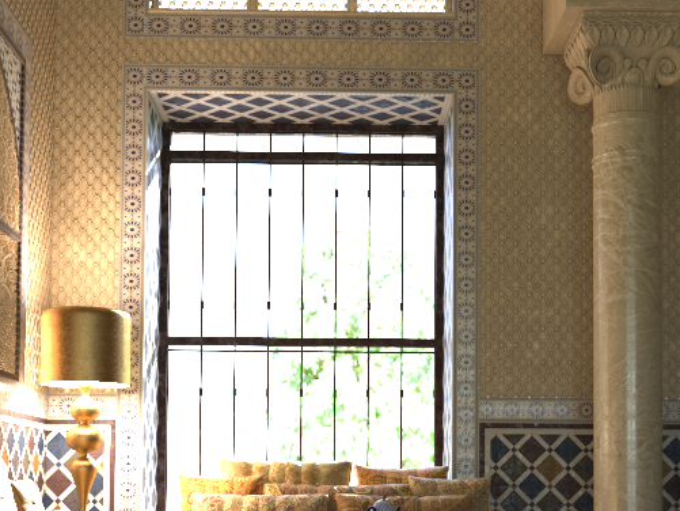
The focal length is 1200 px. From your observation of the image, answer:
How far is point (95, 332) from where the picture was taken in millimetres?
9836

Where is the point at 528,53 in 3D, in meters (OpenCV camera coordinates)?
(1.75, -1.84, 11.46)

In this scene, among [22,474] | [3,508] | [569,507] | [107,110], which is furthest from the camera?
[107,110]

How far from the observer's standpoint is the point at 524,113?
11.4m

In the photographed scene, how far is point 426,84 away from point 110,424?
4249mm

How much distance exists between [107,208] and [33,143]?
945 mm

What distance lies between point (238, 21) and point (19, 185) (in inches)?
108

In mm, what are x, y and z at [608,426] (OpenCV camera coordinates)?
(2259, 1422, 9969)

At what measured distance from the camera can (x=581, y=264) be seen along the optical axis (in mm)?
11092

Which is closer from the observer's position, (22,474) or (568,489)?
(22,474)

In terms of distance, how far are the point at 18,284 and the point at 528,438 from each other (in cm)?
464

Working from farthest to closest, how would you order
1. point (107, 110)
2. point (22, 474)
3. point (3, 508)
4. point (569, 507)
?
1. point (107, 110)
2. point (569, 507)
3. point (22, 474)
4. point (3, 508)

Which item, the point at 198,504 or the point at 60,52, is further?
the point at 60,52

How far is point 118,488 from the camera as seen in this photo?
1068cm

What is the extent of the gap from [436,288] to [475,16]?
2.57m

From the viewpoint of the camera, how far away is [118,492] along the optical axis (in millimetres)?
10672

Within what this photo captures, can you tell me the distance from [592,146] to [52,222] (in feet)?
16.4

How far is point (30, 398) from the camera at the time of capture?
1022 centimetres

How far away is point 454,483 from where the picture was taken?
10290 millimetres

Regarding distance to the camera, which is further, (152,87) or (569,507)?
(152,87)

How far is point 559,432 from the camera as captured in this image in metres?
10.8

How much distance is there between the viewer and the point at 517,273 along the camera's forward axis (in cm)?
1107

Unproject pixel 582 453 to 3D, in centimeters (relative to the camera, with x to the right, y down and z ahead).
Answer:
(221, 178, 1076)
